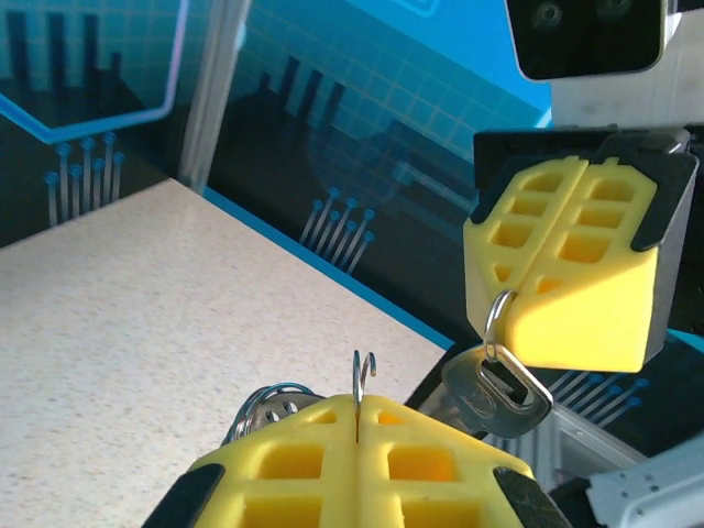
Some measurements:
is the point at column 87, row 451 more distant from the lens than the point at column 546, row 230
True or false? true
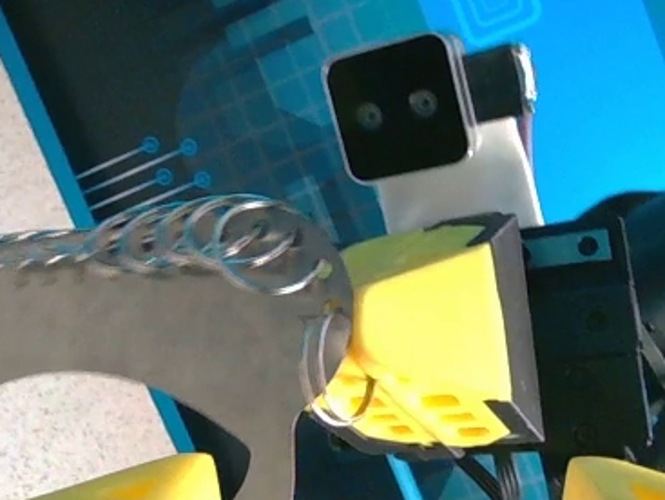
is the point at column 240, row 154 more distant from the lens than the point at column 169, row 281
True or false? true
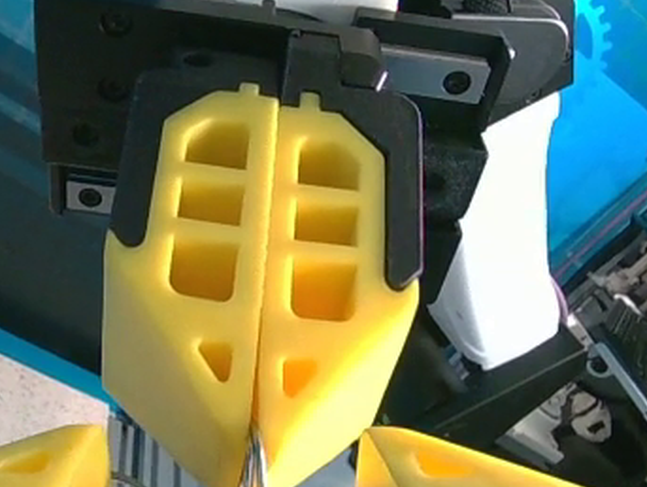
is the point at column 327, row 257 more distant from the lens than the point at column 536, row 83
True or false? false
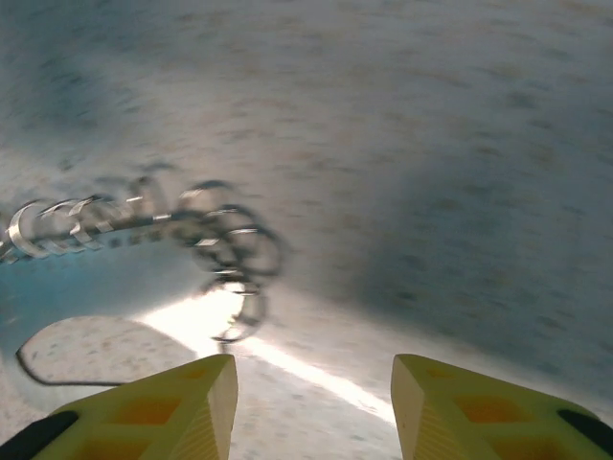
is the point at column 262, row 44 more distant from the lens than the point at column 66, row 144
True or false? false
